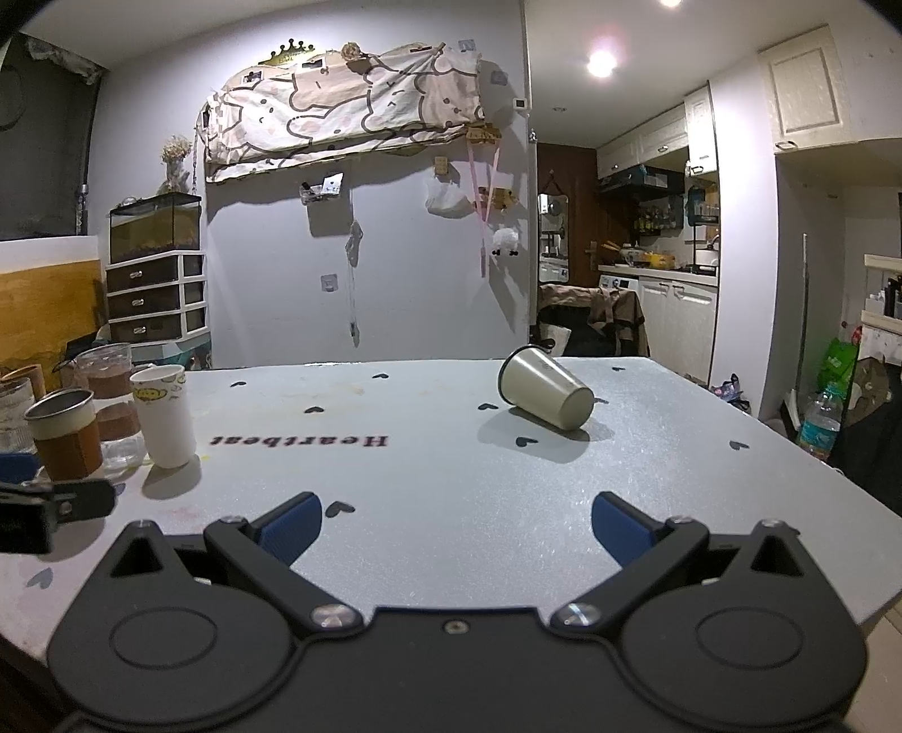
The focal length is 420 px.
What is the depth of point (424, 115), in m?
1.136
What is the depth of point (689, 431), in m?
0.462
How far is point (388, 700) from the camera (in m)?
0.041
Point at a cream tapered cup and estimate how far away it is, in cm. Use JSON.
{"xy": [545, 398], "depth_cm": 47.6}
